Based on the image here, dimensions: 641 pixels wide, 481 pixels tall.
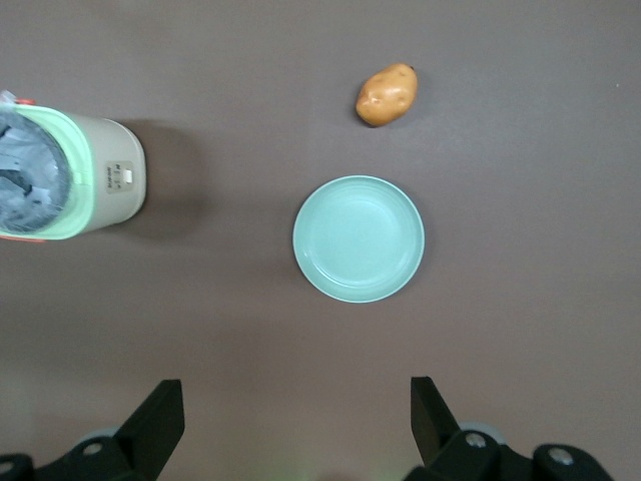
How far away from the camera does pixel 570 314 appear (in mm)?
603

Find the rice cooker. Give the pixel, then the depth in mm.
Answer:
(70, 176), 450 mm

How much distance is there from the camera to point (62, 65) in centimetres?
59.8

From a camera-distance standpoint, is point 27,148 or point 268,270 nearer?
point 27,148

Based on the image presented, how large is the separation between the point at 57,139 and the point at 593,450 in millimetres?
918

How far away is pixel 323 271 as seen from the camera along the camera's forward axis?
2.019ft

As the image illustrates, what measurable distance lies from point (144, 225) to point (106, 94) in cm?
21.3

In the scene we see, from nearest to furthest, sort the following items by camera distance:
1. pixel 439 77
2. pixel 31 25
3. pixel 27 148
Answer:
1. pixel 27 148
2. pixel 439 77
3. pixel 31 25

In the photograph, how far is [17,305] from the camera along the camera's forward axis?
691 mm

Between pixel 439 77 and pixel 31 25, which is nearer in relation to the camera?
pixel 439 77

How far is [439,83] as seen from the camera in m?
0.555

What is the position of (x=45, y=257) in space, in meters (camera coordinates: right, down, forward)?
(-0.488, 0.028, 0.667)

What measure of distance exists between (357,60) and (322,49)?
0.054 m

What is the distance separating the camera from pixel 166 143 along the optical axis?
60.9cm

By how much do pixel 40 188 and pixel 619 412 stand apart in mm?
903

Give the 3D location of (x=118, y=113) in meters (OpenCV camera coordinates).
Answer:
(-0.327, -0.202, 0.606)

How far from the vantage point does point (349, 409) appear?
671mm

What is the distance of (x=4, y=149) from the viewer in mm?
437
